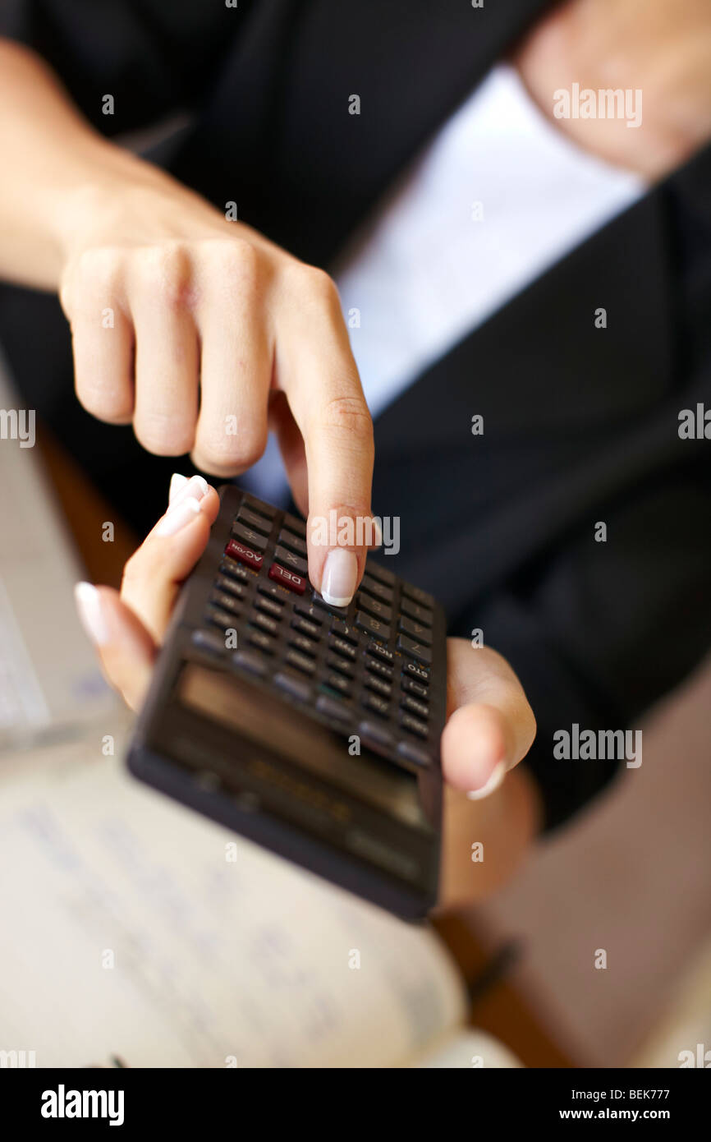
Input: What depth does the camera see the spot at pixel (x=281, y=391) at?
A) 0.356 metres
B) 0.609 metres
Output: A
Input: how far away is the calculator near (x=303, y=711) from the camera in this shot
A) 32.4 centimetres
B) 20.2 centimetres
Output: A
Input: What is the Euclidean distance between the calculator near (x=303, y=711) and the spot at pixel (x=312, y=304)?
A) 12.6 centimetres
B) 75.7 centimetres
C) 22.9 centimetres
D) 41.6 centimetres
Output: A
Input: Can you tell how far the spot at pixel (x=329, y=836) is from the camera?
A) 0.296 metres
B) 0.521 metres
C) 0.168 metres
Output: A
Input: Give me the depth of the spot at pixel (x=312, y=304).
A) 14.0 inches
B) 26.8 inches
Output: A
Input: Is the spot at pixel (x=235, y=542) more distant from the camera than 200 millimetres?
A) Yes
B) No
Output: A
